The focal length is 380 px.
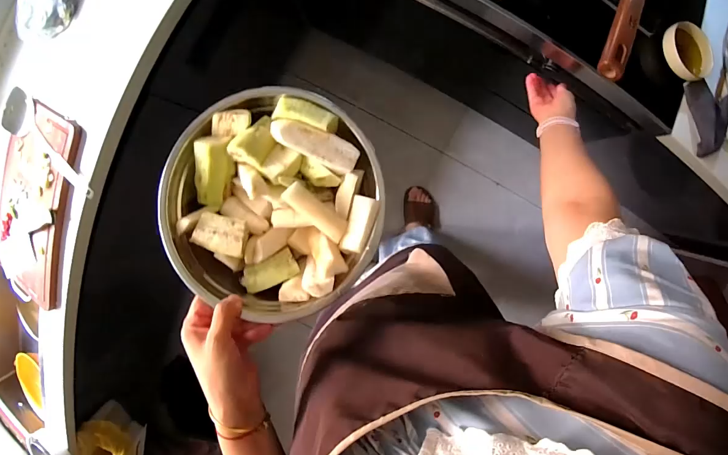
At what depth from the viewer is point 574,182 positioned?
360mm

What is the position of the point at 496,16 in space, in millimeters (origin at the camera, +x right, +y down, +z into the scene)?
(223, -380, 571)

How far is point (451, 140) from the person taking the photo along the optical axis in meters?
1.236

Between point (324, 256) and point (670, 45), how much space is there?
2.127 feet

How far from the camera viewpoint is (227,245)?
0.354 meters

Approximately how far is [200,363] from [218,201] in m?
0.167

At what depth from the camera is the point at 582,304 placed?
24.6 centimetres

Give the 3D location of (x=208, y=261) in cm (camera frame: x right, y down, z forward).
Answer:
(-17.8, 4.0, 40.5)

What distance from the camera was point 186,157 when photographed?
0.366 meters

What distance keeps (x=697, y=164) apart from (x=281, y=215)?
0.726 m

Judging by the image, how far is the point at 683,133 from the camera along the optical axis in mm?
488

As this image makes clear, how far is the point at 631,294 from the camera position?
20.4 centimetres

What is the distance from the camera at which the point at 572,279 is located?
0.270m

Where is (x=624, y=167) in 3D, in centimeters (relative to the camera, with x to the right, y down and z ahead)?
(102.6, -23.3, 123.0)

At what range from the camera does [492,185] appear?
1.250 metres
